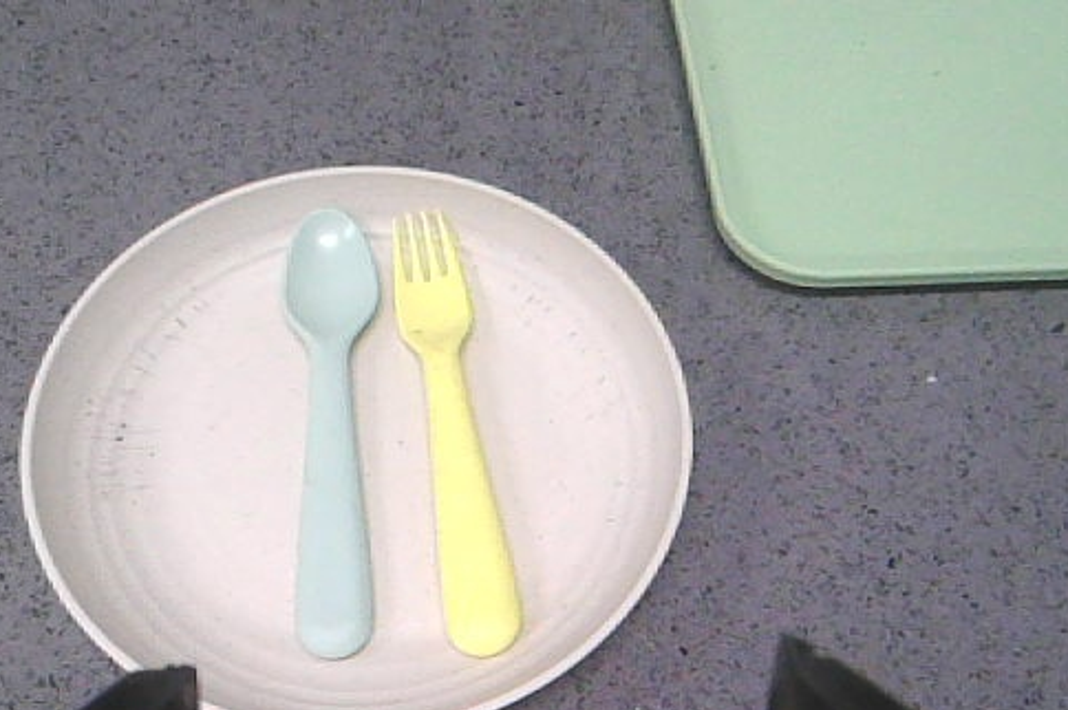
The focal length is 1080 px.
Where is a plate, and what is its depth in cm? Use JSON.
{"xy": [166, 406], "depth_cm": 35.3}
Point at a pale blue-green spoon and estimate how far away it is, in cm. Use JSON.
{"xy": [334, 287], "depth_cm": 36.8}
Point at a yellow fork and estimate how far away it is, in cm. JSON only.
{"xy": [431, 292], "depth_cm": 37.2}
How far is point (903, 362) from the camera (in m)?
0.372
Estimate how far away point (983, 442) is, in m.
0.357
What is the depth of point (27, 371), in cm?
36.2
